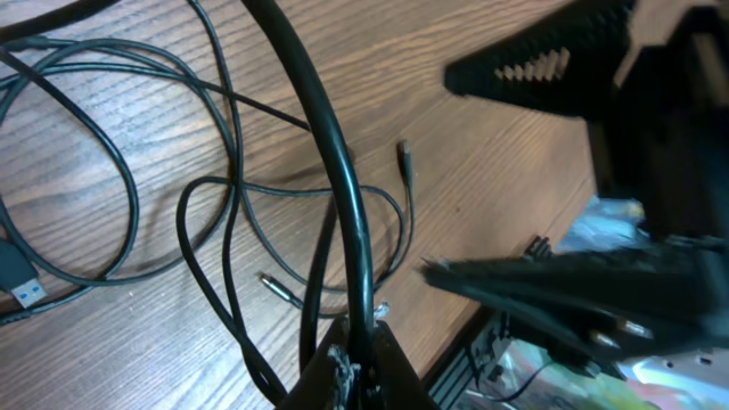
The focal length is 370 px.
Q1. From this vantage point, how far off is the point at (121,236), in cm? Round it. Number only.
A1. 24

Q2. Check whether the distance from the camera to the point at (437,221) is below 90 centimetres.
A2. yes

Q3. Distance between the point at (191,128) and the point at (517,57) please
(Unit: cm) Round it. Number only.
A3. 21

